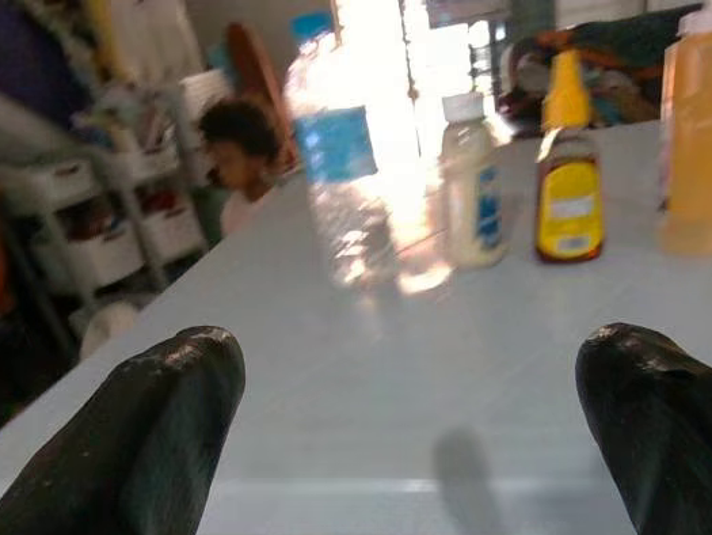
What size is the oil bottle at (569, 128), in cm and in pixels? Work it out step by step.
Real size ≈ 15.0 cm
Endpoints: (569, 50), (569, 261)
Size in pixels = 261 - 50 = 211 px
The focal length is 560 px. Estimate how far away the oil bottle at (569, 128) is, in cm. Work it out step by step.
Depth = focal length · real size / size in pixels = 560 · 15.0 / 211 = 39.8 cm
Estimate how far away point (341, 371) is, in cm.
35.7
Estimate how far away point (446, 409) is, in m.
0.30
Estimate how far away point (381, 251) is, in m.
0.47
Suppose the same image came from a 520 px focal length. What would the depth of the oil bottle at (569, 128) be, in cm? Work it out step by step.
Depth = focal length · real size / size in pixels = 520 · 15.0 / 211 = 37.0 cm
